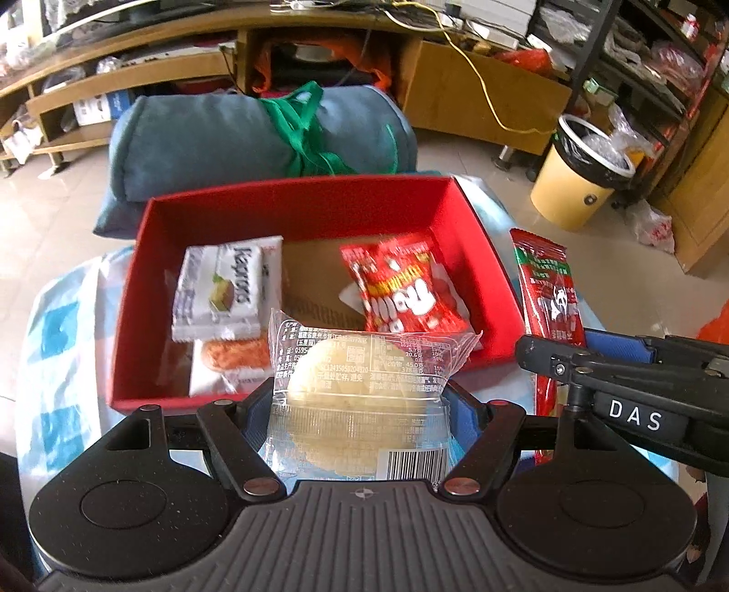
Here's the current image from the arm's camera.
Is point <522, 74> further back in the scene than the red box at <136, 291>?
yes
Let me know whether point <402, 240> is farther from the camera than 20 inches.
no
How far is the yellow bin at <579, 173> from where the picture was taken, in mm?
704 millimetres from the camera.
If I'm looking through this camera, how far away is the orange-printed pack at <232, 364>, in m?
Looks like 0.20 metres.
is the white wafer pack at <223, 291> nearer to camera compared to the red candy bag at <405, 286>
yes
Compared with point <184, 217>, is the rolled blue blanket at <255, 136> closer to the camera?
no
